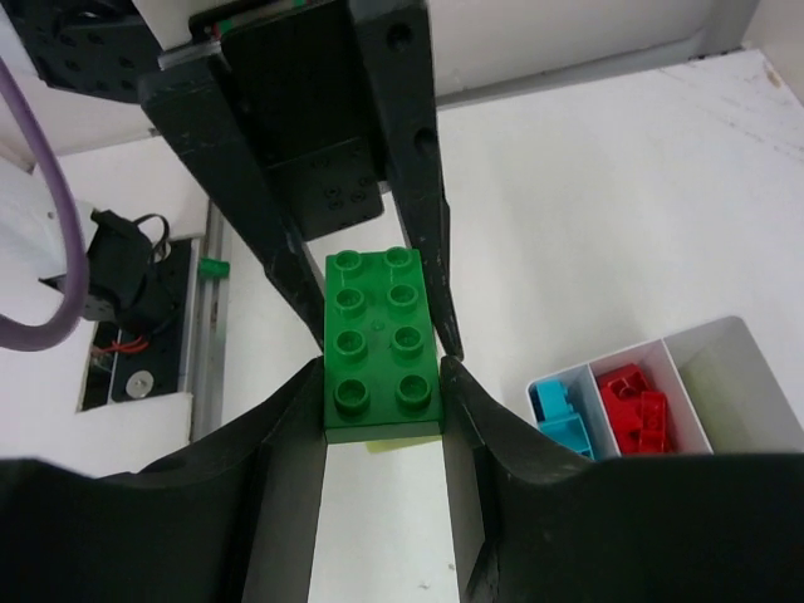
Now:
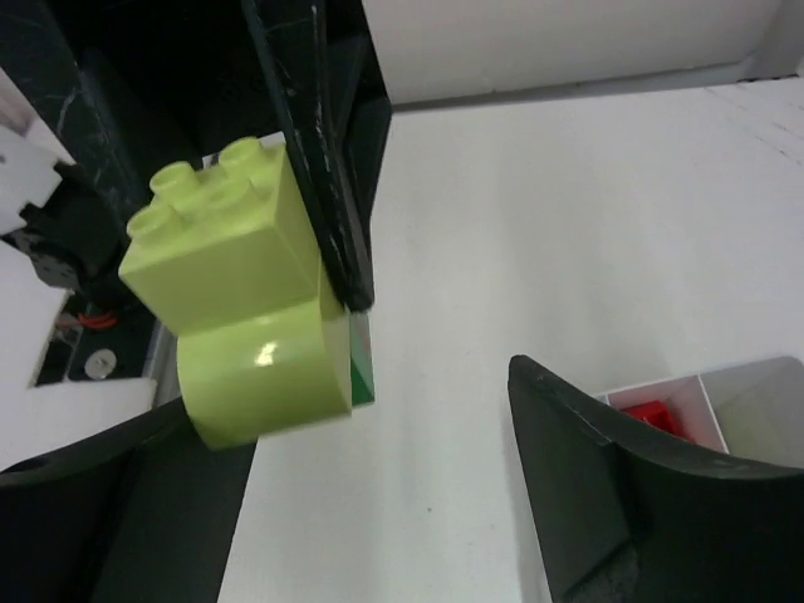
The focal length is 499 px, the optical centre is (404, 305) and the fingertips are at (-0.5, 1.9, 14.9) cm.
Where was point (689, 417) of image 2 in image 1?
[658, 375]
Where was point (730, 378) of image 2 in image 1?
[690, 338]
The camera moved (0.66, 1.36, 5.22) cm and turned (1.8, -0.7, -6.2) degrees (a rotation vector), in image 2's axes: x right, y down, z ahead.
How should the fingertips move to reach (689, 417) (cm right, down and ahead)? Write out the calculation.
Same point in image 1: (658, 375)
Lens distortion: small
With the camera's turn undone = (658, 375) rotated by (-1.8, 0.7, 6.2) degrees = (657, 419)
Shift in x = 657 - 689 = -32 px
Pixels from centre = 657 - 404 = 253 px
Depth = (focal length * move right - pixels from centre * move ahead) / shift = (499 * 0.66 - 253 * 5.22) / (-32) = (329.34 - 1320.66) / (-32) = -991.32 / (-32) = 31.0 cm
Right of the camera ≈ 17.9 cm
Down from the camera ≈ 7.1 cm
From the fingertips = (right, down, depth) - fingertips = (17.9, 7.1, 31.0) - (-0.5, 1.9, 14.9) = (18.4, 5.2, 16.1) cm
Between the fingers? no
